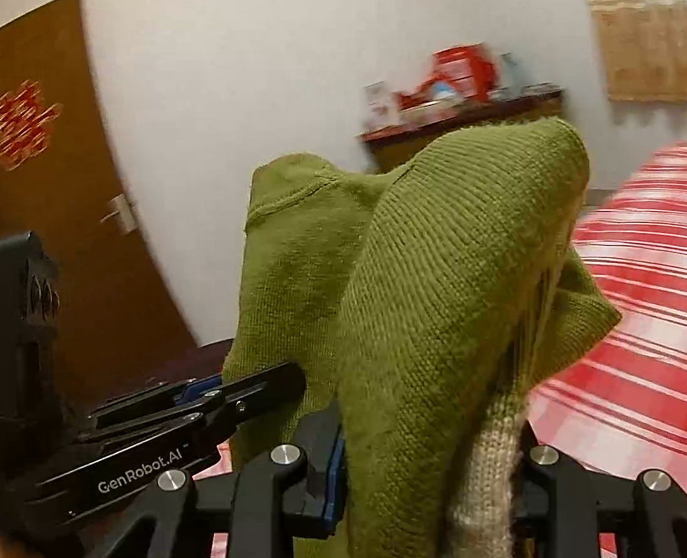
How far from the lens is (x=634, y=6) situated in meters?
1.133

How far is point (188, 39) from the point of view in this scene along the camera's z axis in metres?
1.354

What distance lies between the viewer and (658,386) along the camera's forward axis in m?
0.240

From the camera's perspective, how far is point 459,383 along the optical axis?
6.4cm

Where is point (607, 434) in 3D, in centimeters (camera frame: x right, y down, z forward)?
(20.3, 12.6, 23.1)

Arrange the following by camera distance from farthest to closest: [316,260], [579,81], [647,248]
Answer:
[579,81]
[647,248]
[316,260]

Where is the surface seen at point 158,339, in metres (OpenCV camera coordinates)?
(-0.761, 0.239, 1.423)

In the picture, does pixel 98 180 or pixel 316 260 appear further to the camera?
pixel 98 180

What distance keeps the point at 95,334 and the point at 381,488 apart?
5.223ft

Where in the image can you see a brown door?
(30, 161)

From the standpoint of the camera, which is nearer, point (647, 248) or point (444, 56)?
point (647, 248)

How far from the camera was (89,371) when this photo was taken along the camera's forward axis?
128.3 centimetres

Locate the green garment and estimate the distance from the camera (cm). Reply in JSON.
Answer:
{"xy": [439, 257], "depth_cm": 7.0}

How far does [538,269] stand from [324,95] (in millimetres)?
1869

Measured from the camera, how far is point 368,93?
1.692 meters

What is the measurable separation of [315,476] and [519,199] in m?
0.070

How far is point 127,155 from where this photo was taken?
1.333 metres

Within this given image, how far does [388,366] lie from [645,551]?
0.063 metres

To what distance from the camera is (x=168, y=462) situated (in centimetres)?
13.6
